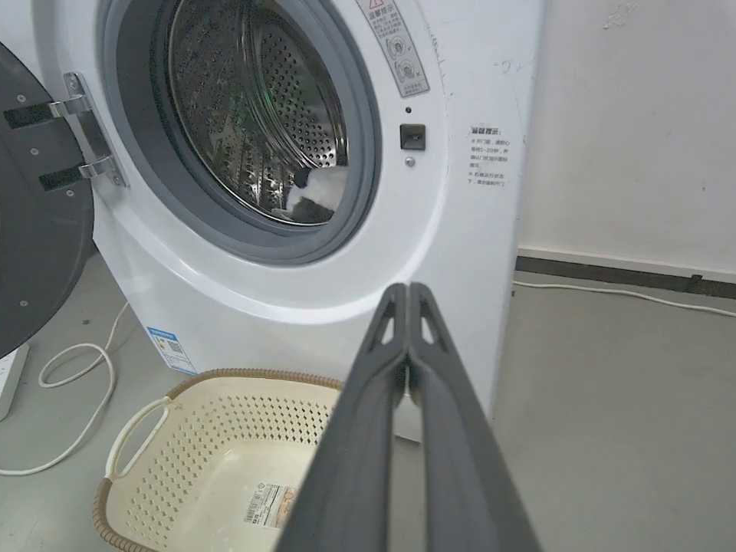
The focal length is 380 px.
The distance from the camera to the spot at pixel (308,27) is 33.6 cm.
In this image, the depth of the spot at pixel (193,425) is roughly 57.7 cm.
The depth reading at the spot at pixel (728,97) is 59.2 cm.
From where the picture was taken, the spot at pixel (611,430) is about 57.5 cm away.
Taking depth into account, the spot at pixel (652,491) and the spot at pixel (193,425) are 69.5 cm apart.
